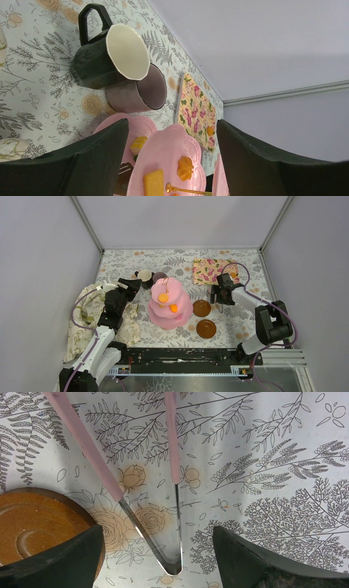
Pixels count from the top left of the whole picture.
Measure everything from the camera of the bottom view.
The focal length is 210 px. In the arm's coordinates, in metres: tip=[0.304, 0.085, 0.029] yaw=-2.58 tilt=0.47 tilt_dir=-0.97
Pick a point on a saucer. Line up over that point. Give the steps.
Saucer: pixel (24, 529)
Going straight down, the gripper lands at: (158, 514)
Gap right in the picture ≈ -0.111 m
Gap up in the picture ≈ -0.011 m
Picture right, in the arm's axes = (cos(yaw), sin(yaw)) = (cos(-2.58), sin(-2.58)) = (-0.846, -0.533)
Picture up, in the arm's axes = (-sin(yaw), cos(yaw)) = (0.533, -0.846)
Move = gap right × picture right + gap up × picture up = -0.111 × (-0.846, -0.533) + (-0.011) × (0.533, -0.846) = (0.088, 0.068) m
New position = tip + move = (0.304, 0.085) + (0.088, 0.068) = (0.392, 0.153) m
Length of the move = √(0.088² + 0.068²) = 0.111 m
Lined up before the move (within 0.02 m)? 0.111 ≥ 0.02, so no
